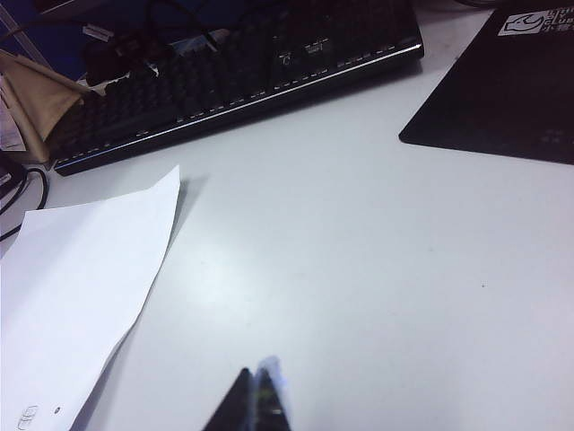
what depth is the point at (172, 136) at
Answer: approx. 43.0 centimeters
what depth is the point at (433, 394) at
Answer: approx. 18.1 centimeters
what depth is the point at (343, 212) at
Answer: approx. 28.0 centimeters
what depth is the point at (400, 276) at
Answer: approx. 22.9 centimeters
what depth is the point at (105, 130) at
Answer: approx. 44.7 centimeters
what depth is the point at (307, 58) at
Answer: approx. 38.3 centimeters
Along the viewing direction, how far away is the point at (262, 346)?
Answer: approx. 23.0 centimeters
